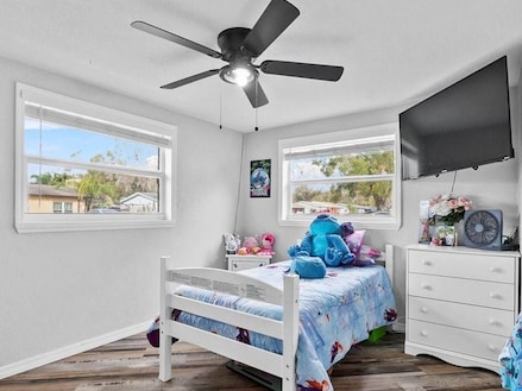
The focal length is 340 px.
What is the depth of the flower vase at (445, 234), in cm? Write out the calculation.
Opposite edges: (430, 232), (456, 232)
Real size ~ 21.7 cm
Size in the image = 456 - 430 = 26 px
Depth = focal length * real size / size in the image = 340 * 21.7 / 26 = 283.8 cm
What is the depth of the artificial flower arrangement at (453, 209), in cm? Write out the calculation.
Opposite edges: (428, 206), (472, 206)
Real size ~ 37.3 cm
Size in the image = 472 - 428 = 44 px
Depth = focal length * real size / size in the image = 340 * 37.3 / 44 = 288.2 cm
